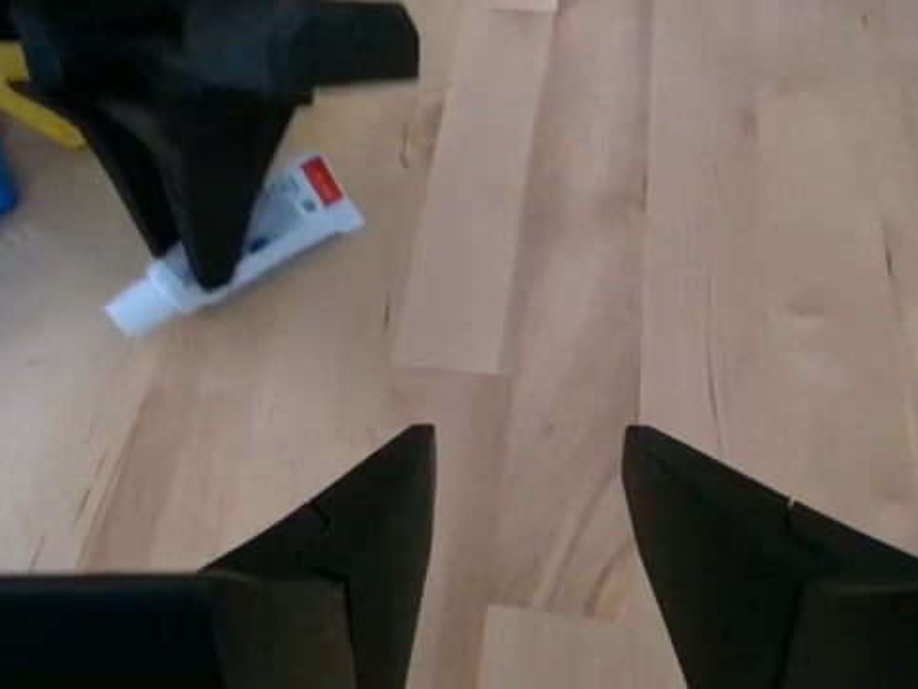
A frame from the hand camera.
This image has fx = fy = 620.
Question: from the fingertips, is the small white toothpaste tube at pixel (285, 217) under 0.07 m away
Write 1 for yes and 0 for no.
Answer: 0

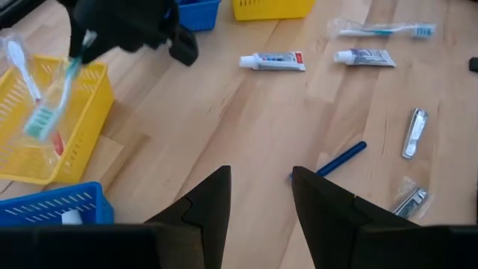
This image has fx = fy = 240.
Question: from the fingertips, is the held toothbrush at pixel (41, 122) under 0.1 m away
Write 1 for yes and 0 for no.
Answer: 0

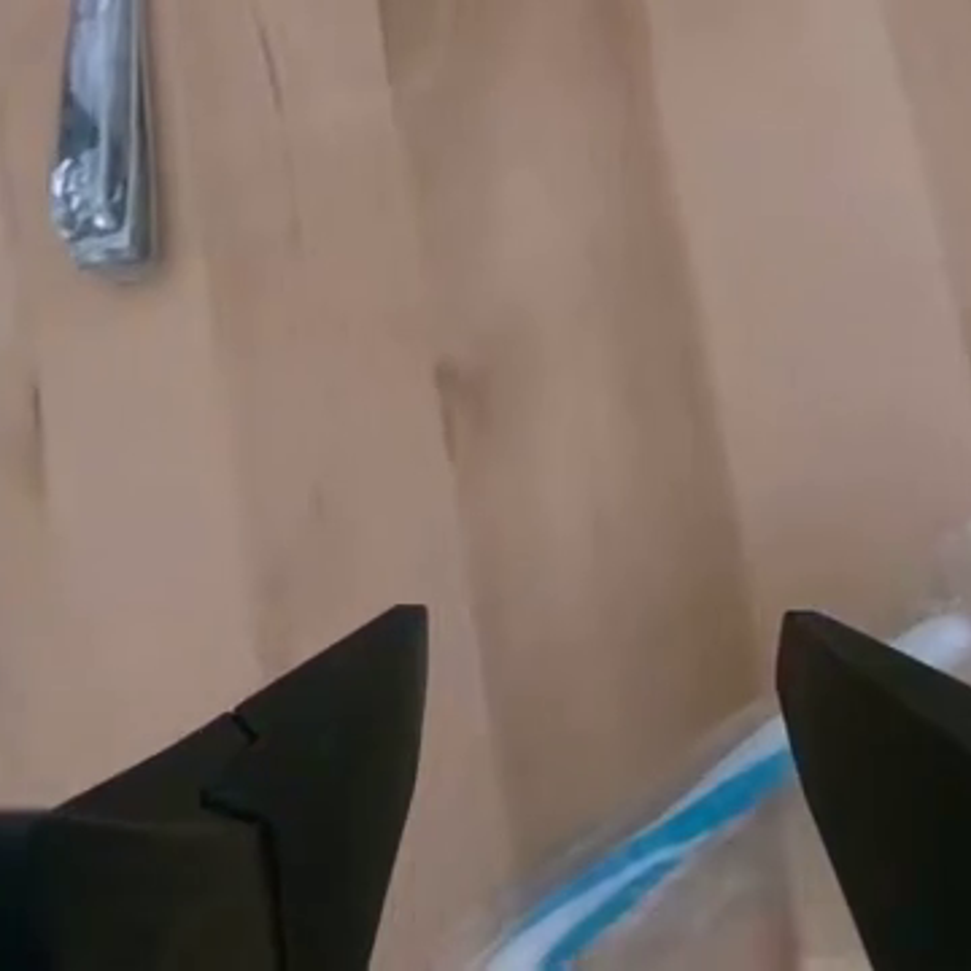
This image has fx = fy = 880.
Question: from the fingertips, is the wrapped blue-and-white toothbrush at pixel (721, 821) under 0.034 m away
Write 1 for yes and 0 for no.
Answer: 0

